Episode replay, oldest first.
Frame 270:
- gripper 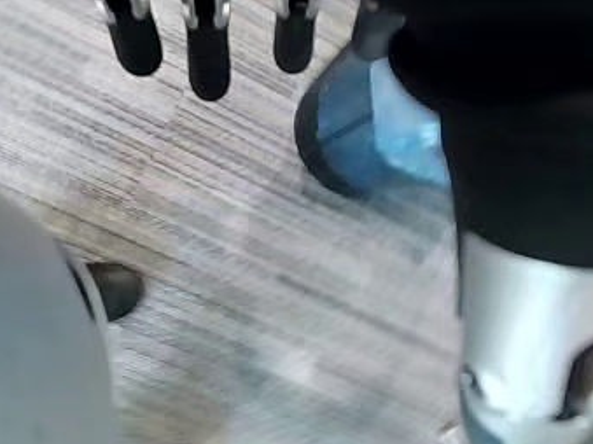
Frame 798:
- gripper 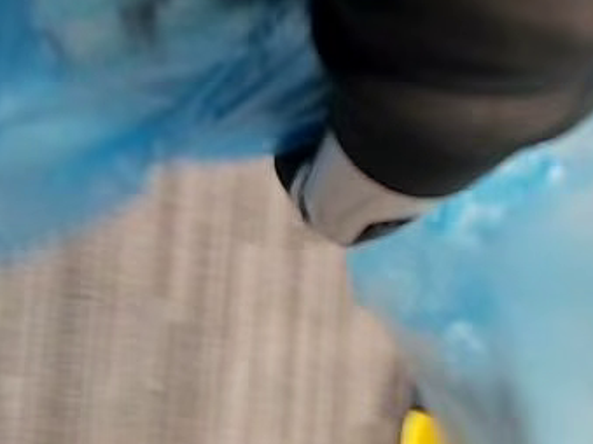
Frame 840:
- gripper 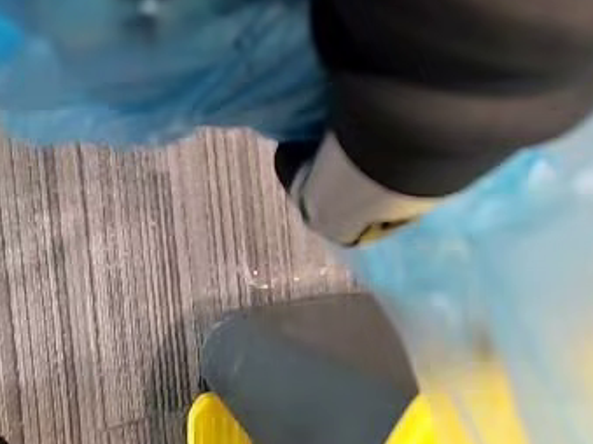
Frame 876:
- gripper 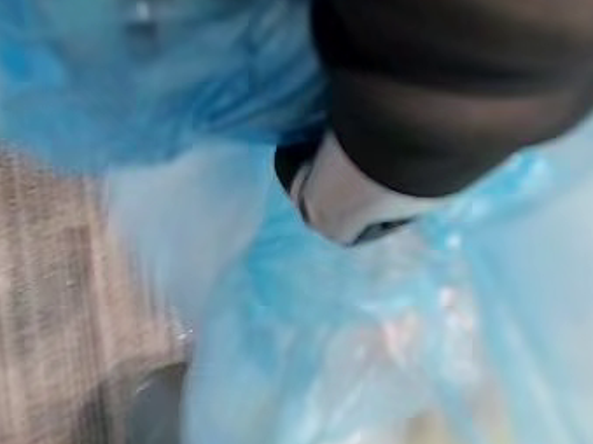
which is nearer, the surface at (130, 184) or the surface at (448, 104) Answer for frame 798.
the surface at (448, 104)
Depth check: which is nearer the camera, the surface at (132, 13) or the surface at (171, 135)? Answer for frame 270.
the surface at (132, 13)
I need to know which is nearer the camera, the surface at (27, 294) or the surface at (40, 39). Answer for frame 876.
the surface at (40, 39)
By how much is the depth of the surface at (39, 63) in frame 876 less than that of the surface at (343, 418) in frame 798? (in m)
0.712 metres
